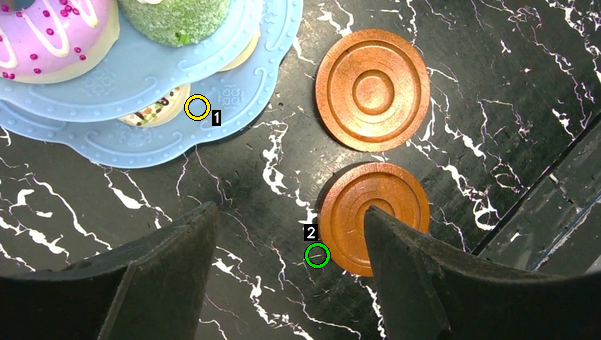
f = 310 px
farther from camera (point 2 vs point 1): point 2
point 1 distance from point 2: 6.8 inches
